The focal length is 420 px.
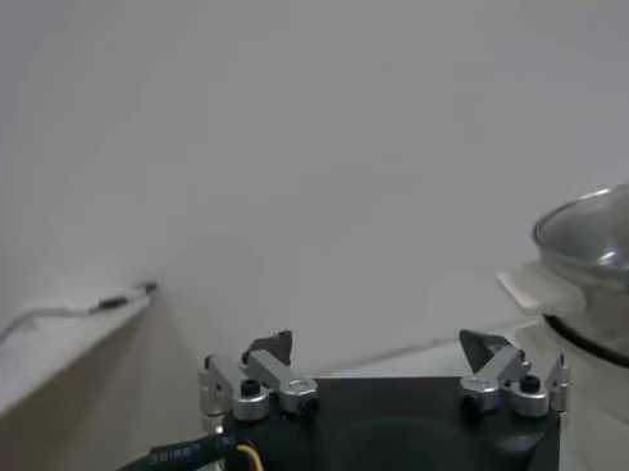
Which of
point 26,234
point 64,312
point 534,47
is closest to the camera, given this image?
point 534,47

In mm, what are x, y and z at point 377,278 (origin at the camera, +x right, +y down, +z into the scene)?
(99, 67, 652)

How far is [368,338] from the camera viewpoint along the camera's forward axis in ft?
2.208

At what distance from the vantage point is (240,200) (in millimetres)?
646

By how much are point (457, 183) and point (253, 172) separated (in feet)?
1.004

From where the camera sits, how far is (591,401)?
318 mm

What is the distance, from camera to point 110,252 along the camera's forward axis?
0.679 metres

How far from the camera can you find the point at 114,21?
0.615 m

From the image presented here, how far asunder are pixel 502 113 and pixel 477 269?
237 millimetres

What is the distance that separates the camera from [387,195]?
62.6 cm

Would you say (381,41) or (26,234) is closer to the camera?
(381,41)

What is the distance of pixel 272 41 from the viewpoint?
1.971ft

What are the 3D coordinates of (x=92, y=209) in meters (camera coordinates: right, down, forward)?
(-0.333, -0.039, 0.668)

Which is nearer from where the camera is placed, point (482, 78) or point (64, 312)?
point (482, 78)

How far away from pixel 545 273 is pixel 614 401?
0.347ft

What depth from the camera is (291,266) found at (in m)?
0.659

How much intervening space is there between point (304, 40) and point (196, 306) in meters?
0.432

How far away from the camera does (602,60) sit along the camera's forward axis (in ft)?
1.836

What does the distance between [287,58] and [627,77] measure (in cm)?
48.8

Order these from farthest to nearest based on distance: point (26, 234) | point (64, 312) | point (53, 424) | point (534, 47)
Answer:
point (53, 424) > point (26, 234) > point (64, 312) > point (534, 47)

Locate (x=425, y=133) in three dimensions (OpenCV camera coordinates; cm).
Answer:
(16.4, -14.9, 60.4)

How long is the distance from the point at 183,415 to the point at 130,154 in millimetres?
430
